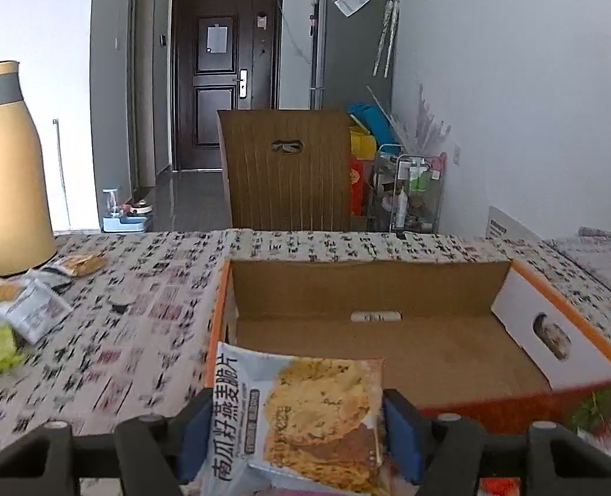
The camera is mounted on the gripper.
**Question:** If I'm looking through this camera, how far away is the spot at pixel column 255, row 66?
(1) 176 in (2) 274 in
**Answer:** (1)

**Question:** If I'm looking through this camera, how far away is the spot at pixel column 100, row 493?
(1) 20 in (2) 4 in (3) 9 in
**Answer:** (3)

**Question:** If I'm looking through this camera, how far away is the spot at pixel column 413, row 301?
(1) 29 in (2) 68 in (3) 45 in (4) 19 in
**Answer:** (4)

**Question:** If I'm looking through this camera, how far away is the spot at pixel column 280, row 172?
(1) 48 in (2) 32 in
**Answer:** (1)

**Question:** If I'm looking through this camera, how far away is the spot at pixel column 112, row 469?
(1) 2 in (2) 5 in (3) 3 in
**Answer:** (3)

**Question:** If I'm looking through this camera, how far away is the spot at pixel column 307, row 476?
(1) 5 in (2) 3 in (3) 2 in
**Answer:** (1)

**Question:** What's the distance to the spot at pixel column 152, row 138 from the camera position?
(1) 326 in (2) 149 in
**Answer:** (2)

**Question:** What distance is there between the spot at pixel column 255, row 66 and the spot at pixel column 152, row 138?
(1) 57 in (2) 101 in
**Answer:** (1)

